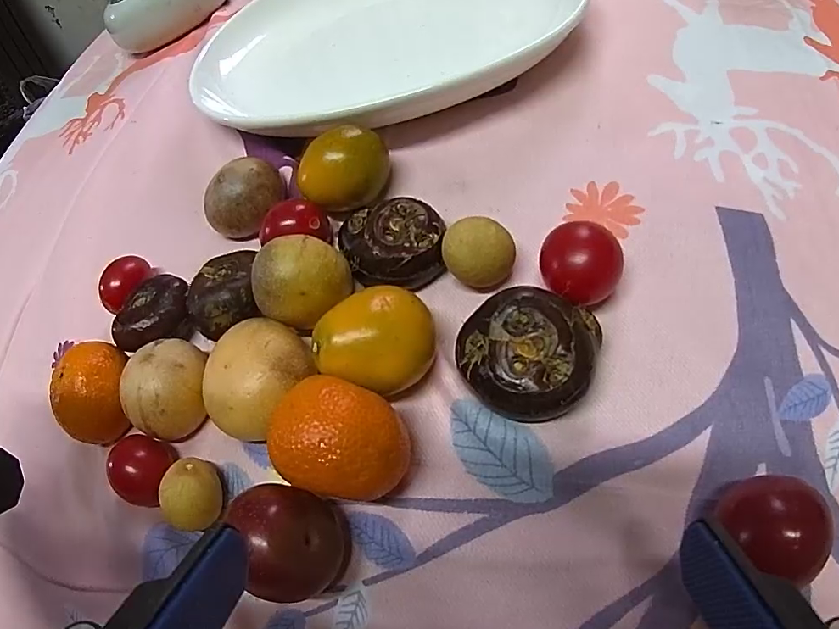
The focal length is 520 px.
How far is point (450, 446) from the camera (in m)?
0.178
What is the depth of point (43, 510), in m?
0.191
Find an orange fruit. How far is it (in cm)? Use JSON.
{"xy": [338, 439], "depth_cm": 14.7}
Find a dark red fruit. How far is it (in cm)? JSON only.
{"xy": [295, 535], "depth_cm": 14.4}
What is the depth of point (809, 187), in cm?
19.3
